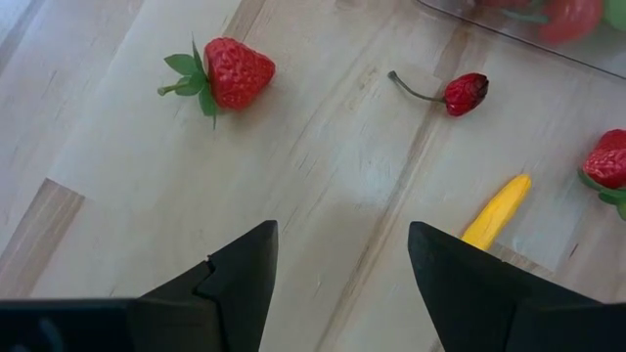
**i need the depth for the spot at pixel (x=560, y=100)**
It's roughly 17.5 centimeters from the lens.

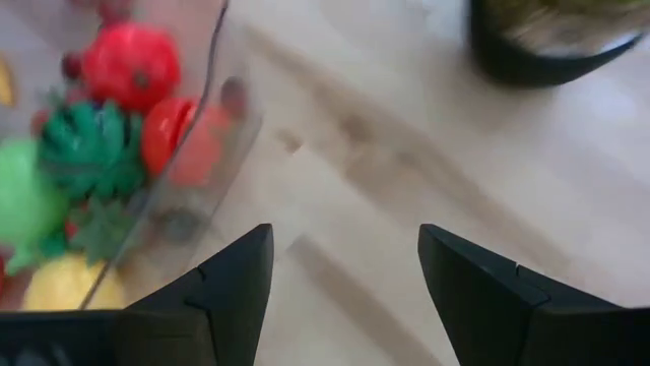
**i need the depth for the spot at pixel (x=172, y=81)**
It's roughly 22.2 centimeters from the lens.

